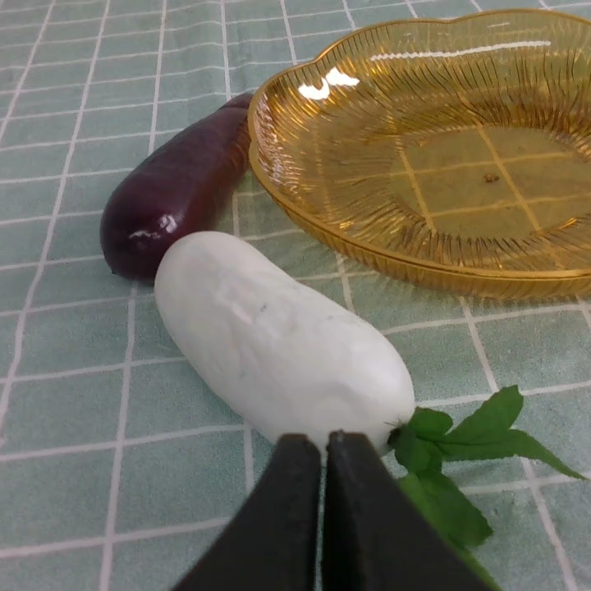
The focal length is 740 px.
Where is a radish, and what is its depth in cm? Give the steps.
Position in the image: (290, 358)
Opposite edges: (237, 412), (317, 291)
Apparent size = sqrt((317 - 237)^2 + (412 - 291)^2) = 145 px
Real size ≈ 4.9 cm
Depth = focal length * real size / apparent size = 740 * 4.9 / 145 = 25.0 cm
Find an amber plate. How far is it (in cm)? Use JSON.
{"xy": [527, 154], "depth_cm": 39.8}
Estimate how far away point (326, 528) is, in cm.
10.4
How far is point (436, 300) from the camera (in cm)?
31.8
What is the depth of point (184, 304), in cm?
26.2
